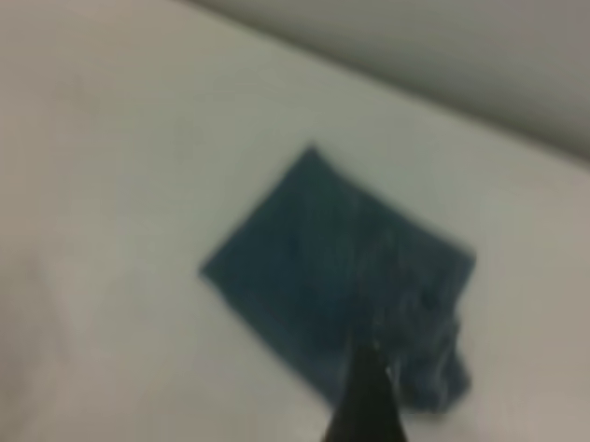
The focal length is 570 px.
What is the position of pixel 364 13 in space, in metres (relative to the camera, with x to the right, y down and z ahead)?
(0.080, -0.238, 0.658)

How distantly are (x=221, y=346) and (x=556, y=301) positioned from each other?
34.8 centimetres

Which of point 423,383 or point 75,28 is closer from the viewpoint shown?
point 423,383

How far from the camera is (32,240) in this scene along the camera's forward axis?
66.2 centimetres

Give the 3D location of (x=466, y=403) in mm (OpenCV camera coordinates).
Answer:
(167, 179, 560)

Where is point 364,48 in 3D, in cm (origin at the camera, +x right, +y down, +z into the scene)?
(8.6, -21.5, 71.1)

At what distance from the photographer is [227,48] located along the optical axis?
29.03 inches

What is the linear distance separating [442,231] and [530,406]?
0.191m

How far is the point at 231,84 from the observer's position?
718 mm

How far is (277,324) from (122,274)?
7.35 inches

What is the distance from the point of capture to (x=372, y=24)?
0.669m

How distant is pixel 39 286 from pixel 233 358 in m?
0.239

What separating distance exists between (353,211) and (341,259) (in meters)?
0.057

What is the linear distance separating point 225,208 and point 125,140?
160 mm

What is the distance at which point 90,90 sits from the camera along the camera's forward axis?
730mm

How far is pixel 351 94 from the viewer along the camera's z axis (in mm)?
696

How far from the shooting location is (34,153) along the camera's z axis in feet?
2.309

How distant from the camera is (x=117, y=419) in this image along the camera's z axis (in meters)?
0.583

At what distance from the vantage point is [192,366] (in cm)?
59.5

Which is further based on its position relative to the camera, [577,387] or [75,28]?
[75,28]
